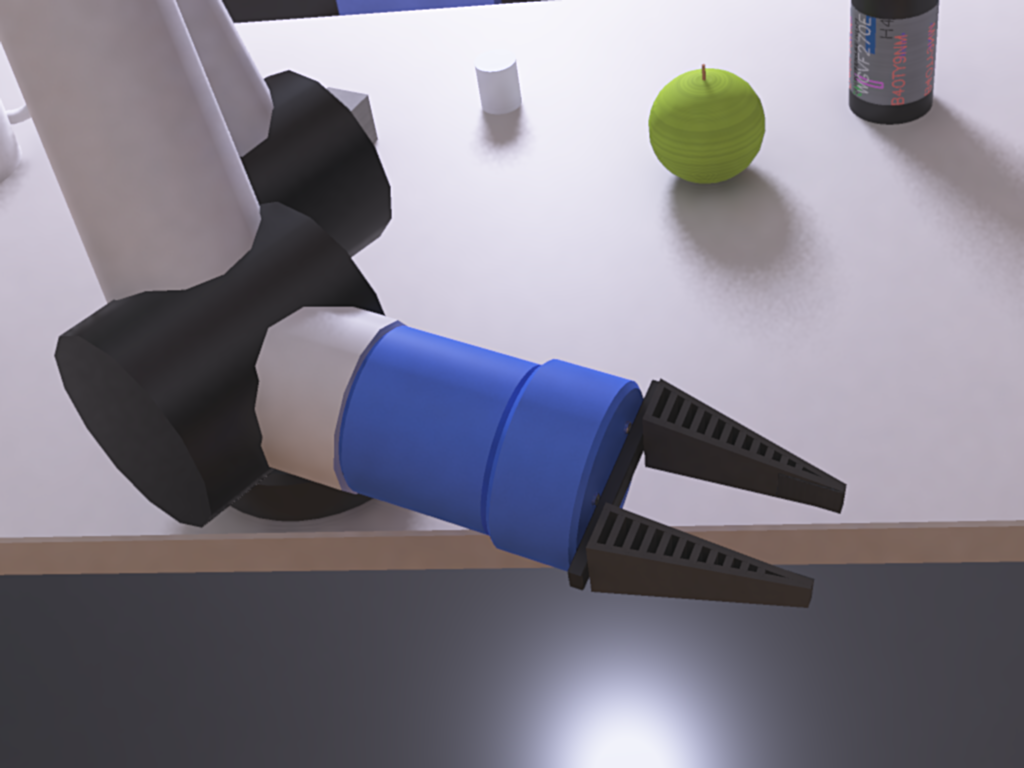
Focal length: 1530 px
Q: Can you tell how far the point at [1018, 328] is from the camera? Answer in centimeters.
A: 83.3
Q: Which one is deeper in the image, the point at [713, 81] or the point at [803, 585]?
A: point at [713, 81]
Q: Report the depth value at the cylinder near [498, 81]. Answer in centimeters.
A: 104.4
